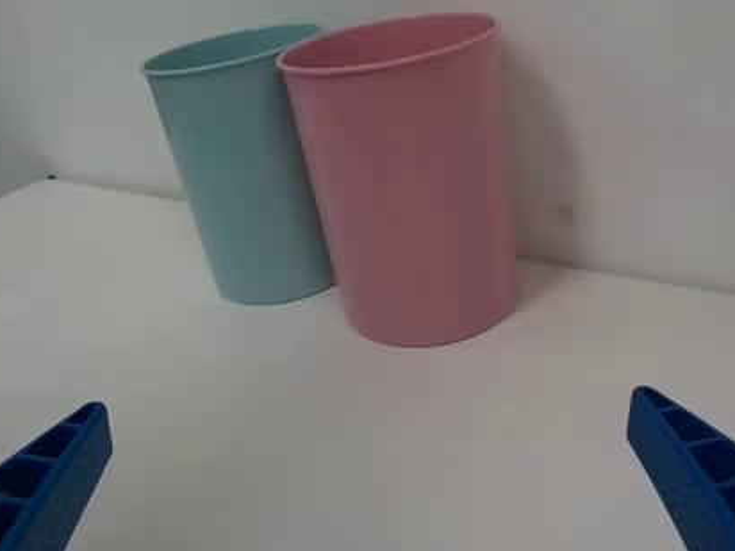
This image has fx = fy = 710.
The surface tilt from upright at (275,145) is 2°.
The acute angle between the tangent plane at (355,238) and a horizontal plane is 88°.
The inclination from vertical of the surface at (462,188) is 1°.
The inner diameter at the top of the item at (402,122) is 149 mm.
